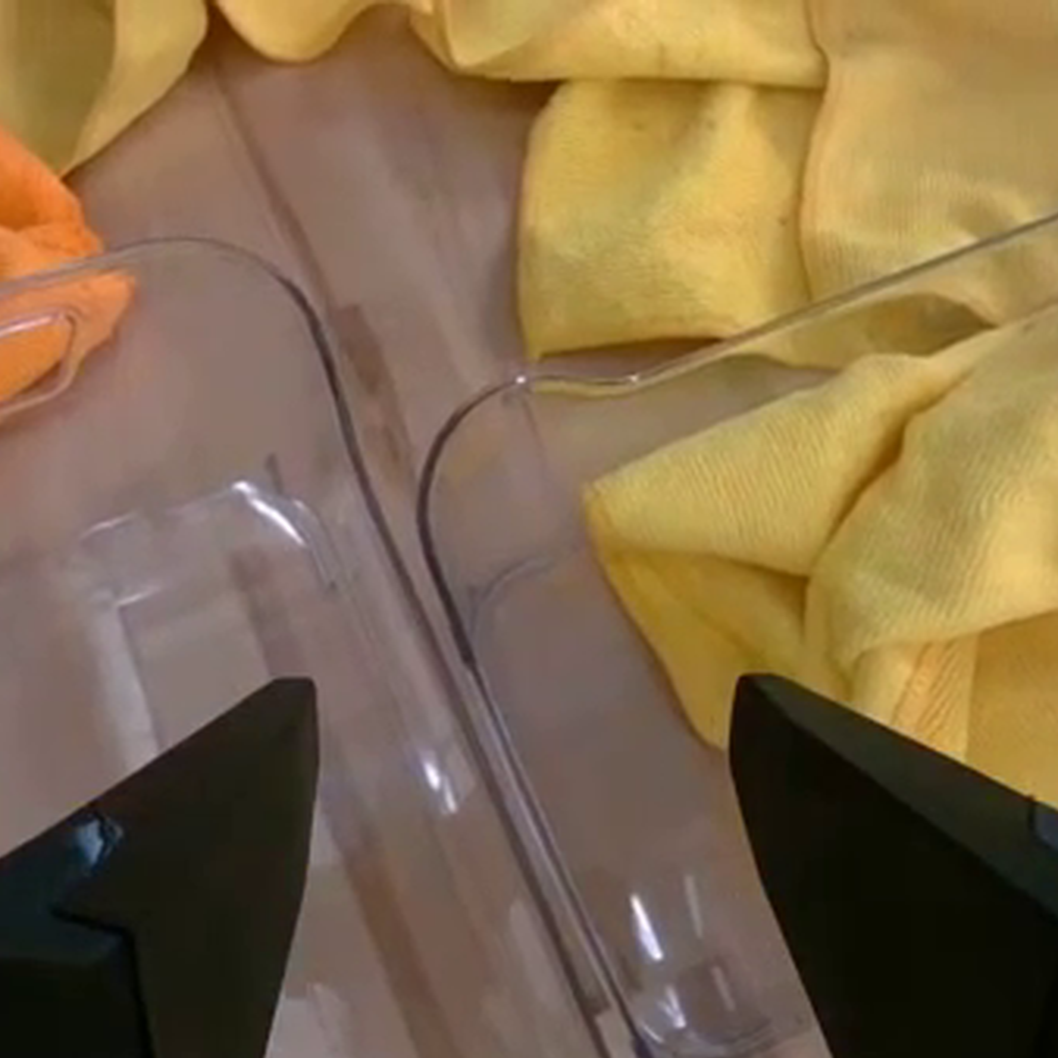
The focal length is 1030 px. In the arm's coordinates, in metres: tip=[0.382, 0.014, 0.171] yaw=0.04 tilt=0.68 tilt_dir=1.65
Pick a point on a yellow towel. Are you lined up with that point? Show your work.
Yellow towel: at (962, 536)
Going straight down, the gripper lands at: (511, 832)
Gap right in the picture: about 0.103 m
Gap up in the picture: about 0.063 m
Picture right, in the arm's axes = (cos(yaw), sin(yaw)) = (cos(0.04), sin(0.04)) = (0.999, 0.040)
Picture up, in the arm's axes = (-sin(yaw), cos(yaw)) = (-0.040, 0.999)
Move = gap right * picture right + gap up * picture up = 0.103 * (0.999, 0.040) + 0.063 * (-0.040, 0.999) = (0.100, 0.067) m
New position = tip + move = (0.382, 0.014) + (0.100, 0.067) = (0.482, 0.081) m
Distance to move = sqrt(0.100^2 + 0.067^2) = 0.120 m
Lined up (within 0.02 m)? 0.120 >= 0.02, so no
